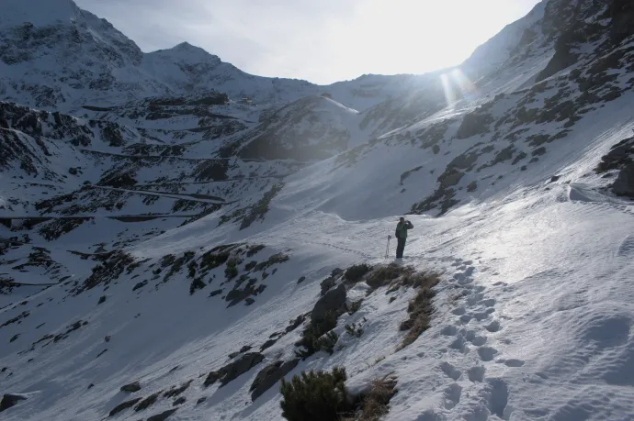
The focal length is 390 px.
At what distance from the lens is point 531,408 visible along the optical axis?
441 centimetres

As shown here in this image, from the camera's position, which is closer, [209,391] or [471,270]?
[471,270]

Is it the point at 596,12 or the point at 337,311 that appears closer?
the point at 337,311

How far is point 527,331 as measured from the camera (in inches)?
236

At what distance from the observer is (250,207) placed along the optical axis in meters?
46.9

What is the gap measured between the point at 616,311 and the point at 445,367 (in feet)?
8.28

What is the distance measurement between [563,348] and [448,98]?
81.8 metres

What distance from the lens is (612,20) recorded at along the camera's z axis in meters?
35.7

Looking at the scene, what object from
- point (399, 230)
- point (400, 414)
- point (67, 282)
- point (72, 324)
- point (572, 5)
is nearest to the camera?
point (400, 414)

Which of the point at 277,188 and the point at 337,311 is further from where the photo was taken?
the point at 277,188

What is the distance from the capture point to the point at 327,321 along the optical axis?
35.9ft

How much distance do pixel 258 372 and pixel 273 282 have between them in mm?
10589

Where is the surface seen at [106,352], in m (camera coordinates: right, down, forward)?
(-12.62, 8.53, 23.20)

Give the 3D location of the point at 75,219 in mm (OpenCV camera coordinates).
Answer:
(-46939, 1788, 75438)

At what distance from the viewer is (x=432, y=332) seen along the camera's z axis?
23.5ft

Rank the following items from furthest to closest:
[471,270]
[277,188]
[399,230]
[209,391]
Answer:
[277,188]
[399,230]
[209,391]
[471,270]

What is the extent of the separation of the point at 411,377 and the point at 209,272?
23.1 metres

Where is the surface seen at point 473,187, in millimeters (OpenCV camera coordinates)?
(10034, -1471, 24828)

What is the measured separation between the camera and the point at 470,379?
5375 mm

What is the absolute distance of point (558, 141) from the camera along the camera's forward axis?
78.4 feet

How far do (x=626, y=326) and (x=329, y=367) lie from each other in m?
5.52

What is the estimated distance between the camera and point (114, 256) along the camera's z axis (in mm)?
44281

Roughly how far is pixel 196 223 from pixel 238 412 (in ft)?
141
